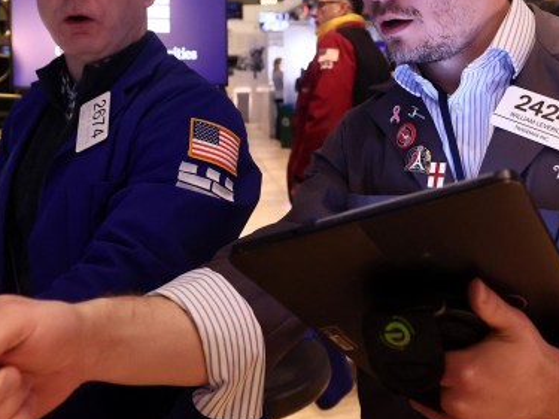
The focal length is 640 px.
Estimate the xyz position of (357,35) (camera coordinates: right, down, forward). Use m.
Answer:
(0.46, -1.03, 3.68)

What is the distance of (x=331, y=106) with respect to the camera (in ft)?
11.6

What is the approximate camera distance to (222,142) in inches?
46.0

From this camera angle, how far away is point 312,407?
2.96 m

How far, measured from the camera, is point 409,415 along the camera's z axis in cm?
109

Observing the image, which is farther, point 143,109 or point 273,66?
point 273,66

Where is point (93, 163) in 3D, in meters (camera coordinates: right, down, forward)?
(-0.35, -0.09, 1.18)

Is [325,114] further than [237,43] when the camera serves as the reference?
No

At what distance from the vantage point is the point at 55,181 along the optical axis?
4.03 feet

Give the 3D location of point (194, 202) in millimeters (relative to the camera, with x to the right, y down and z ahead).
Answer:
(-144, -14, 1081)

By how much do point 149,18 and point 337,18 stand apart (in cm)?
131

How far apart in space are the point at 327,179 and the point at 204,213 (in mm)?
238

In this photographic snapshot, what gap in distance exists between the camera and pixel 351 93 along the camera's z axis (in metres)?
3.56

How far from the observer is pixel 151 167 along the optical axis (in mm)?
1120

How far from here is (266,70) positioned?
12.6 meters

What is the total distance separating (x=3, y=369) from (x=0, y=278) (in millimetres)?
886

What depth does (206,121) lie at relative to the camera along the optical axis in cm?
118

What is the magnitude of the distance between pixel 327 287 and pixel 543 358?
220mm

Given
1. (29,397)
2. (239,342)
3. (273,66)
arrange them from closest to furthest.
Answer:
(29,397), (239,342), (273,66)

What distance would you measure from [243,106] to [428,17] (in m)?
14.7

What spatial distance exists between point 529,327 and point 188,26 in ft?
9.13

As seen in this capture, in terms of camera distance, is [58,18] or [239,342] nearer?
[239,342]

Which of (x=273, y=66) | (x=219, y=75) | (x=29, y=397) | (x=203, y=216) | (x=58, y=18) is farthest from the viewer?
(x=273, y=66)
